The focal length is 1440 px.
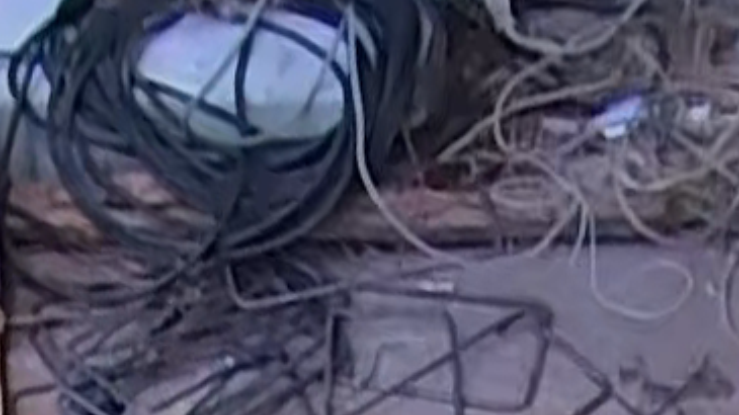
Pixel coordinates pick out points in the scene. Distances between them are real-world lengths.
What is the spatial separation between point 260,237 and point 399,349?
128mm

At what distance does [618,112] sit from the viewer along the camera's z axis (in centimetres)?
116.7

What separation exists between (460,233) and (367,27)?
0.559ft

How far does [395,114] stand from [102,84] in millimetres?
225

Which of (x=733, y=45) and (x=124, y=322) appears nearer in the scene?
(x=124, y=322)

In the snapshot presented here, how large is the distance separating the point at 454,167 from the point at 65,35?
0.315 metres

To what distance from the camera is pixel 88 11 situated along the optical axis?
1.117m

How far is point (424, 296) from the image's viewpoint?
103.3 centimetres

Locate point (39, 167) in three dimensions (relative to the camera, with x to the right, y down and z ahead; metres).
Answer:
(-0.250, -0.031, 1.078)

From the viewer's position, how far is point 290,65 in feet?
3.617

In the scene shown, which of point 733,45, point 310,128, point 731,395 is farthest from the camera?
point 733,45

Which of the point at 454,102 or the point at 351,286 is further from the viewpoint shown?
the point at 454,102

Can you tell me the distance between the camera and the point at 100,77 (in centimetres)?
108.7

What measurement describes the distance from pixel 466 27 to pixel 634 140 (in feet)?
0.565

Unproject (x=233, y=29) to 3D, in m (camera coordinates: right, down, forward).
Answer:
(-0.104, -0.137, 1.105)

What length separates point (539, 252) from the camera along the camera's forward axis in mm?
1058

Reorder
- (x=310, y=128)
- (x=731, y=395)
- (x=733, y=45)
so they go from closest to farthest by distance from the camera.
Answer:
(x=731, y=395) → (x=310, y=128) → (x=733, y=45)

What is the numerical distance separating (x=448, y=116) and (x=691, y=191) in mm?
192

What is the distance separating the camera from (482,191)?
3.526 ft

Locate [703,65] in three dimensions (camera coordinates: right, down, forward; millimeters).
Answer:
(278, -118, 1244)

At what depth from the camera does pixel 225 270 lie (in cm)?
103.5

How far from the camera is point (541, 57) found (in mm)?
1231

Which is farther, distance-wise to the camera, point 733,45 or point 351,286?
point 733,45
